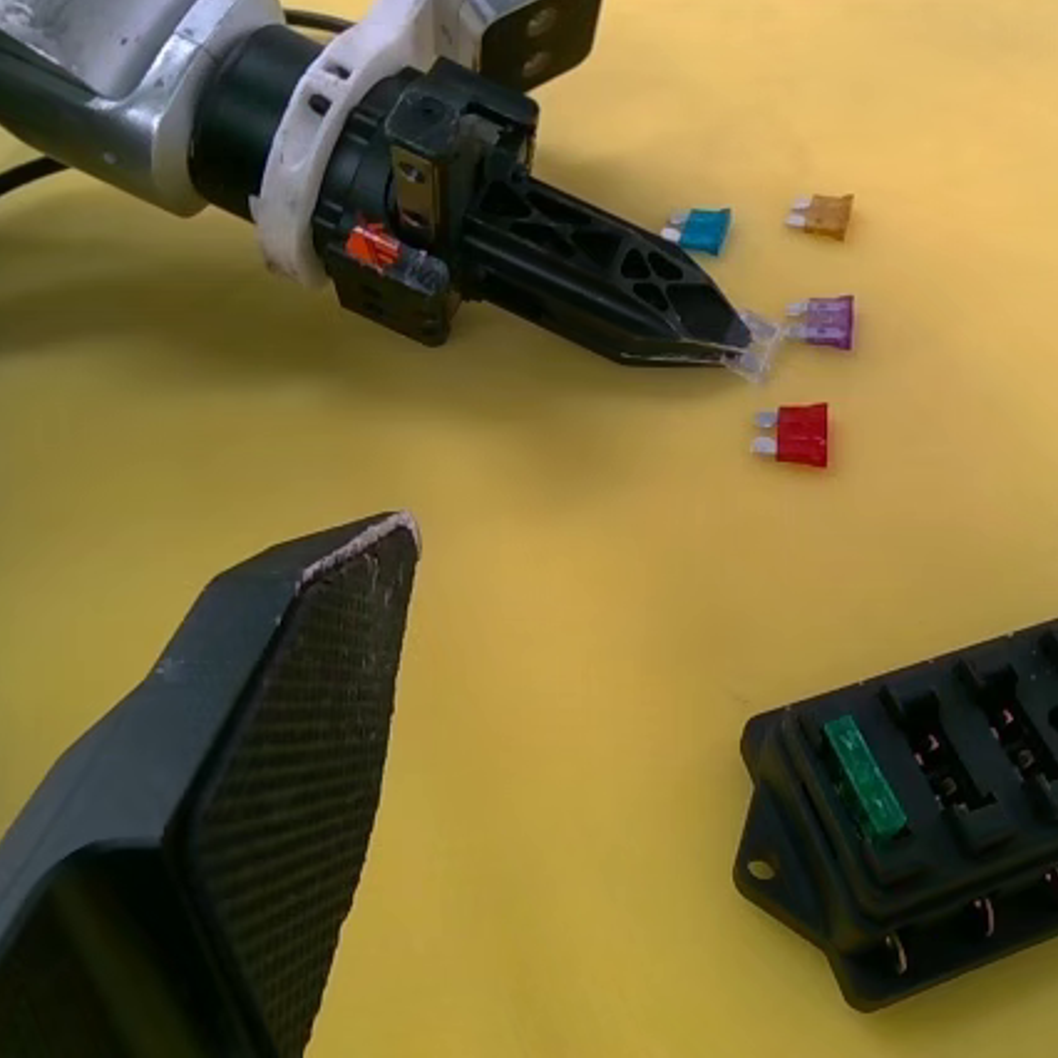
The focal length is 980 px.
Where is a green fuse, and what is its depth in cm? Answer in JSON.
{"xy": [872, 803], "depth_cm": 15.1}
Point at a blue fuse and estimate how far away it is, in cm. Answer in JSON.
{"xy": [696, 227], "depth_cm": 30.3}
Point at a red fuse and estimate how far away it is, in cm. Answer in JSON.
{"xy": [800, 423], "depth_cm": 24.7}
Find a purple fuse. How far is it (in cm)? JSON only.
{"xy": [823, 319], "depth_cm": 27.7}
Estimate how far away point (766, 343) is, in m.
0.27
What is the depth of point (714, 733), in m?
0.20
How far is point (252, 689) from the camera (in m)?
0.06
